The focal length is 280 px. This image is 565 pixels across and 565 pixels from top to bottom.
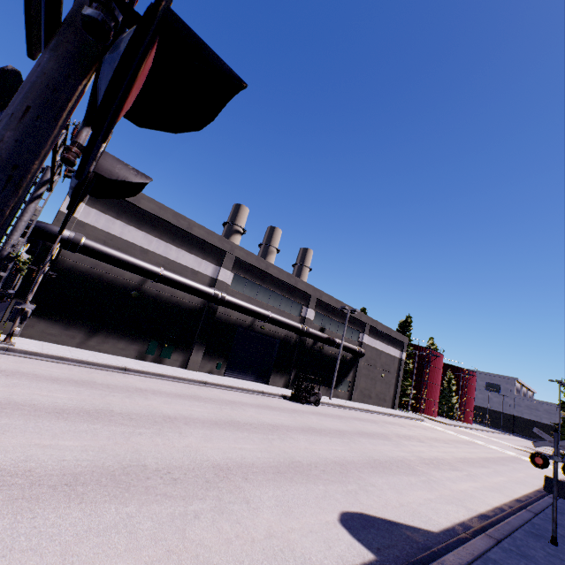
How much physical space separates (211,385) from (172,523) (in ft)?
48.1

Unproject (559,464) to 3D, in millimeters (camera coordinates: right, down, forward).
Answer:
(31092, 20485, 31813)

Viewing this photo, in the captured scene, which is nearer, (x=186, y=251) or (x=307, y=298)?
(x=186, y=251)

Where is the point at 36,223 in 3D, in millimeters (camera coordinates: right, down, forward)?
(-13552, -3257, 15575)

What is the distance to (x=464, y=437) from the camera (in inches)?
1292

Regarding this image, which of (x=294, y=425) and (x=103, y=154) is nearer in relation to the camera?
(x=103, y=154)

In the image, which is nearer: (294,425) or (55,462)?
(55,462)

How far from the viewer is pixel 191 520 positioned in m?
4.81

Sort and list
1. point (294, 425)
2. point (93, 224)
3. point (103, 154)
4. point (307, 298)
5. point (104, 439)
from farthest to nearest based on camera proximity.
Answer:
point (307, 298)
point (93, 224)
point (294, 425)
point (104, 439)
point (103, 154)

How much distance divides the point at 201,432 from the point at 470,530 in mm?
8000

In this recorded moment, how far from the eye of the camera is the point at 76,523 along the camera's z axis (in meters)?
4.05

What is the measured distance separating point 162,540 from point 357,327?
3417 cm

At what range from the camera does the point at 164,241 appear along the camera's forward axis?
20943 mm

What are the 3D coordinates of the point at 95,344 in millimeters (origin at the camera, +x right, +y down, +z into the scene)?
(-11930, 3946, 17970)

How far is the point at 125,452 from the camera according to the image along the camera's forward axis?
257 inches

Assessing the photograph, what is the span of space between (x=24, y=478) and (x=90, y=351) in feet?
49.6

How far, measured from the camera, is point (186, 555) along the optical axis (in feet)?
13.2

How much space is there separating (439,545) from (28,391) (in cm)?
1176

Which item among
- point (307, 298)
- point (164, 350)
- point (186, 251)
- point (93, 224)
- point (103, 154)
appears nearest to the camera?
point (103, 154)

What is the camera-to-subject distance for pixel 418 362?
179 feet

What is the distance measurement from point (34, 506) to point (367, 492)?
25.6 feet

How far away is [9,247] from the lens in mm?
13627

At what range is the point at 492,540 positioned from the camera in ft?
21.7
